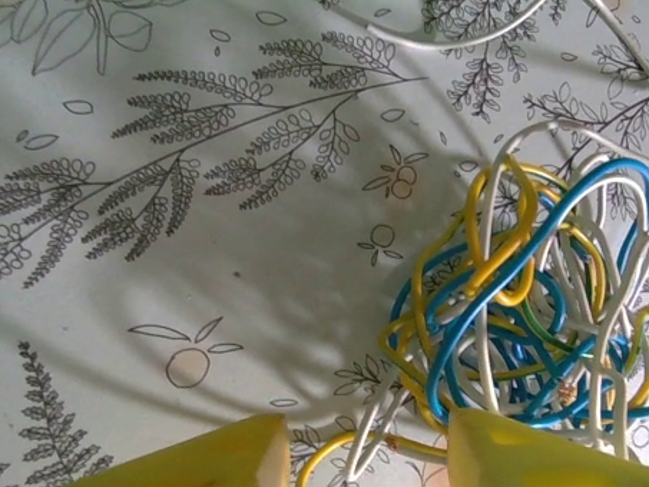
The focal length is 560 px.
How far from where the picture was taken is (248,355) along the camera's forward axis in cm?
12.0

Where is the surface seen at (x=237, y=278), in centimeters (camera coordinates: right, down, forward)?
(-1.9, 0.8, 12.1)

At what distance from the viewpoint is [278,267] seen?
0.12m

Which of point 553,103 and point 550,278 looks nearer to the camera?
point 550,278

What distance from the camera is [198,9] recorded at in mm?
128

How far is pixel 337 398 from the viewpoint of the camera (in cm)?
12.4

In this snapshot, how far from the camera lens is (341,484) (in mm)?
121

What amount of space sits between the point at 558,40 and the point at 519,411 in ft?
0.35

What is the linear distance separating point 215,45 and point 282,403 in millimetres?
81

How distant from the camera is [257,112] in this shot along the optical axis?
0.420 ft

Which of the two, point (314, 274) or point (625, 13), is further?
point (625, 13)

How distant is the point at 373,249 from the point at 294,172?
2.6cm

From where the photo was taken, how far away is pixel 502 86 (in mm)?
148

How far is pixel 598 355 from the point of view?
114 millimetres

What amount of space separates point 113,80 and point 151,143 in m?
0.01

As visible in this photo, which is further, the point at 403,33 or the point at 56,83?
the point at 403,33

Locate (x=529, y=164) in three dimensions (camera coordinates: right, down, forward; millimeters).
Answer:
(55, -21, 147)

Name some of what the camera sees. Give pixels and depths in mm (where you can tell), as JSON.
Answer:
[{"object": "cables", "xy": [540, 321]}, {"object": "loose yellow-green strand", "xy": [303, 480]}, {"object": "floral desk", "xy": [111, 249], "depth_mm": 115}]
